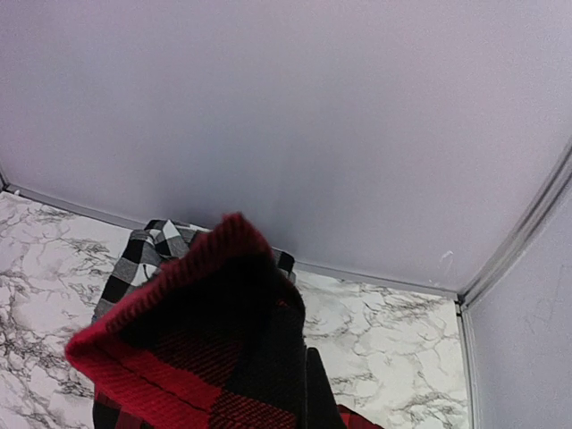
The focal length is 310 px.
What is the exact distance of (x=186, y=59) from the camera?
364mm

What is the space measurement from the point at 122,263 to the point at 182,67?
28.7cm

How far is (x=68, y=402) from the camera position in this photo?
0.31 metres

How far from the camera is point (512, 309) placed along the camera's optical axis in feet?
1.35

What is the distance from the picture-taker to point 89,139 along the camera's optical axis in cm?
47.8

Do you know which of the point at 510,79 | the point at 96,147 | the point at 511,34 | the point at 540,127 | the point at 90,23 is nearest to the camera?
the point at 511,34

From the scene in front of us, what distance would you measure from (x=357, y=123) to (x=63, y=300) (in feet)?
1.78

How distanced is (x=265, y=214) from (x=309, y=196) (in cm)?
8.5

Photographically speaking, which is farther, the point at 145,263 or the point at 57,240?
the point at 57,240

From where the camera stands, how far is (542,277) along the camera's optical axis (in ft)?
1.17

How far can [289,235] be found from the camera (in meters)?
0.53

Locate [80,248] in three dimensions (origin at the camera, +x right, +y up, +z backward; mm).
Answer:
(-385, -71, -512)

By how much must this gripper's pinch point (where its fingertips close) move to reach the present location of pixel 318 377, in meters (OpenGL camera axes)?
(0.010, 0.007, 0.019)

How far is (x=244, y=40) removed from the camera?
0.34 meters

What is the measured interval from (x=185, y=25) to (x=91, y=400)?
0.52 metres

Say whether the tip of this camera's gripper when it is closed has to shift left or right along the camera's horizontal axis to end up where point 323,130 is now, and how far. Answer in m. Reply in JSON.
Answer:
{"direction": "right", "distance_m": 0.059}

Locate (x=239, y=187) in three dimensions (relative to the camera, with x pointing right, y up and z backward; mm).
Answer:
(-63, 39, -485)

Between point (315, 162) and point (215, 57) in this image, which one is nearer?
point (215, 57)

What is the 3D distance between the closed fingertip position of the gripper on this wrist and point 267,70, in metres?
0.35

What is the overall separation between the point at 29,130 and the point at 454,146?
78.7 cm

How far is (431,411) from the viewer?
0.36 m

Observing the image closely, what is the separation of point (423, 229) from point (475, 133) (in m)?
0.18

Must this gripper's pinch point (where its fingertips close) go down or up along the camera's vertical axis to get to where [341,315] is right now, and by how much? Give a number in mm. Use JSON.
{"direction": "down", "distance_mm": 119}

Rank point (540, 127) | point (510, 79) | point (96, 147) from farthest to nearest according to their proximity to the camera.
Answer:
point (96, 147)
point (540, 127)
point (510, 79)

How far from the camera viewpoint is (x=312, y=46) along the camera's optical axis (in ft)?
1.08

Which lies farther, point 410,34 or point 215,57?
point 215,57

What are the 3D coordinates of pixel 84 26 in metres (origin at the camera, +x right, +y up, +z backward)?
(-0.293, 0.280, -0.341)
